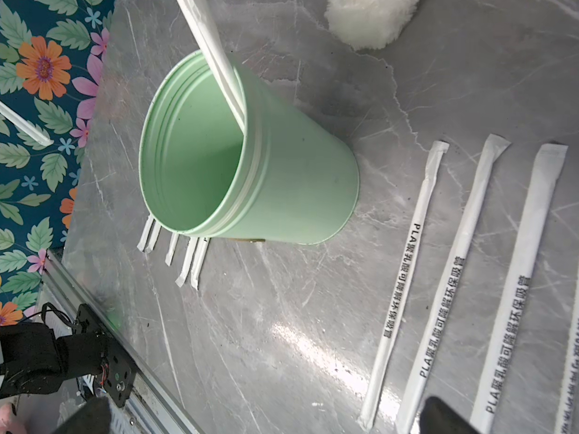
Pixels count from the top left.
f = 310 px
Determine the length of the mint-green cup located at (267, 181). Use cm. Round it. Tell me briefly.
Somewhere around 18 cm.
